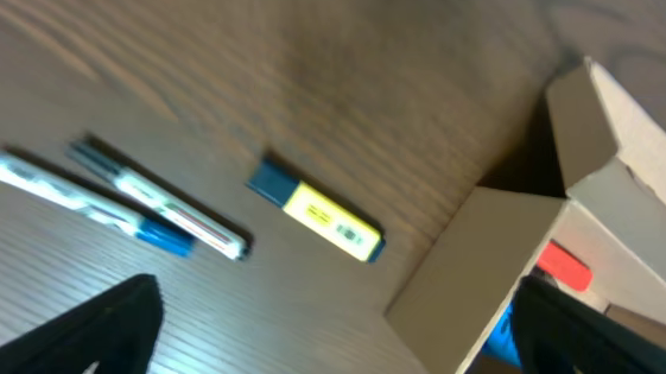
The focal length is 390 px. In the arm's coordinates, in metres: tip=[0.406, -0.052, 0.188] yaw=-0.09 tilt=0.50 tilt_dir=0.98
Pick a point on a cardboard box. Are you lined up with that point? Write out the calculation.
Cardboard box: at (636, 185)
Where the gripper would land: (263, 199)
Error right in the image ≈ 0.321 m
Error up in the image ≈ 0.008 m
Image right, in the arm's axes = (cos(yaw), sin(yaw)) = (cos(-0.09), sin(-0.09)) = (0.996, -0.090)
Image up, in the arm's axes = (-sin(yaw), cos(yaw)) = (0.090, 0.996)
Move = error right × image right + error up × image up = 0.321 × (0.996, -0.090) + 0.008 × (0.090, 0.996) = (0.320, -0.021) m
New position = tip + move = (0.406, -0.052) + (0.320, -0.021) = (0.726, -0.073) m
Length of the move = √(0.320² + (-0.021)²) = 0.321 m
Lined up (within 0.02 m)? 0.321 ≥ 0.02, so no
